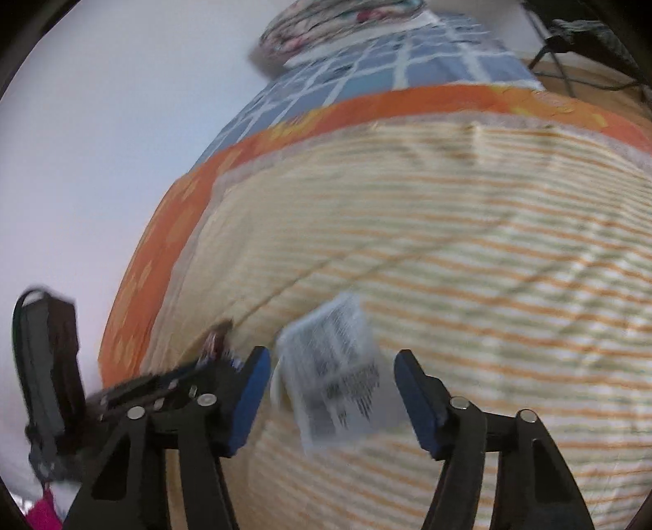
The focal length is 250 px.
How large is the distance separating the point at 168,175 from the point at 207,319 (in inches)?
30.13

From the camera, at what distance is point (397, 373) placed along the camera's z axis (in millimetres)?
100

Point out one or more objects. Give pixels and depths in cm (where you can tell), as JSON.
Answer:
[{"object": "folded quilt", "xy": [338, 18]}, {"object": "white printed packet", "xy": [335, 369], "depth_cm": 13.7}]

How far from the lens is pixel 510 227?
12.6 centimetres

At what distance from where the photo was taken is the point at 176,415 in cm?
6.4

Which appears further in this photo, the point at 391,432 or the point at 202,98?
the point at 202,98

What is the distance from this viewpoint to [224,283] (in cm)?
22.8

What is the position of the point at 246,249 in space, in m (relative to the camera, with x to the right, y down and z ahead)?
(-0.075, -0.016, 0.234)

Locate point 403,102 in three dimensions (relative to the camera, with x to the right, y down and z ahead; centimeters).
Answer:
(9.9, -21.4, 27.1)

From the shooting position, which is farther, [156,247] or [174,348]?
[156,247]

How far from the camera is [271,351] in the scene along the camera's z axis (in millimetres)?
166

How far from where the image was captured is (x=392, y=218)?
0.564 feet

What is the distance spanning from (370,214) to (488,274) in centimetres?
9.4

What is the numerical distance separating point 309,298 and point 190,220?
34.7 centimetres

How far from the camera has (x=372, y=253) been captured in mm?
165

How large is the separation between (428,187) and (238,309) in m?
0.178

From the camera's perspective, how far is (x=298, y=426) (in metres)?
0.132

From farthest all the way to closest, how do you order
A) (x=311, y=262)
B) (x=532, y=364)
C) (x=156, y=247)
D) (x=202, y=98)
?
(x=202, y=98)
(x=156, y=247)
(x=311, y=262)
(x=532, y=364)
